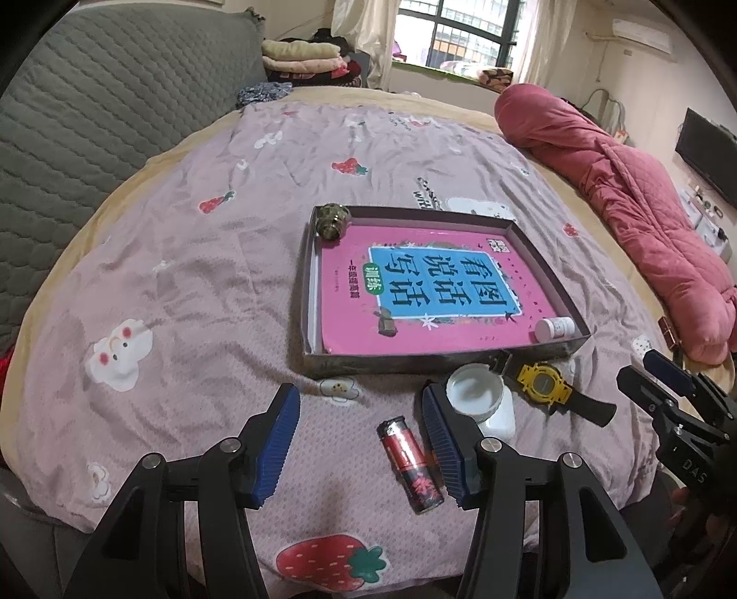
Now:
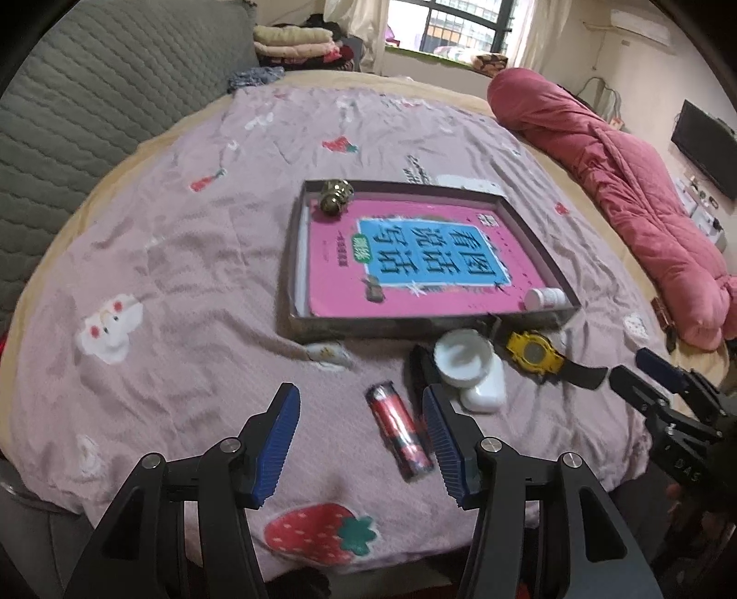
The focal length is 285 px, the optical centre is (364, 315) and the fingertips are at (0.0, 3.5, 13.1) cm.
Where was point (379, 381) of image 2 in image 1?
[391, 416]
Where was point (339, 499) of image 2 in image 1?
[350, 530]
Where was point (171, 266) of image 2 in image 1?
[180, 292]
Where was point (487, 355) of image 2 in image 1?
[498, 389]
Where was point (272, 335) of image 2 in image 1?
[284, 370]
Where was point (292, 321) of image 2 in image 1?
[306, 358]
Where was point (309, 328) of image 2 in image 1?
[322, 364]
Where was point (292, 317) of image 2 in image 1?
[306, 354]
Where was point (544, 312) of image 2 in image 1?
[555, 343]
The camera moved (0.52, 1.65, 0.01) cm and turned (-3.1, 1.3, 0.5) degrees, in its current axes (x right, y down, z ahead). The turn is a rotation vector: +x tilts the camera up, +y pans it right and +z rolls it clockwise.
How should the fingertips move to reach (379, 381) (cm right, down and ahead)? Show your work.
Same point in image 1: (391, 416)
Lens distortion: too large to triangulate
Depth by eye ≈ 22.8 cm
Right of the camera = (x - centre x) * depth / focal length = (379 - 364) * 22.8 / 285 = 1.2 cm
Down from the camera = (y - centre y) * depth / focal length = (381 - 315) * 22.8 / 285 = 5.3 cm
Offset = (right, down, depth) - fingertips = (1.2, 5.3, 22.8) - (0.0, 3.5, 13.1) = (1.2, 1.8, 9.7) cm
Is that point where the fingertips would close? no
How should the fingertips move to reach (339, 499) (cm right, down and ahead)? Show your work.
Same point in image 1: (350, 530)
Lens distortion: too large to triangulate
Depth by eye ≈ 16.6 cm
Right of the camera ≈ -1.7 cm
Down from the camera ≈ 12.6 cm
Offset = (right, down, depth) - fingertips = (-1.7, 12.6, 16.6) - (0.0, 3.5, 13.1) = (-1.7, 9.1, 3.5) cm
Is that point where the fingertips would close? no
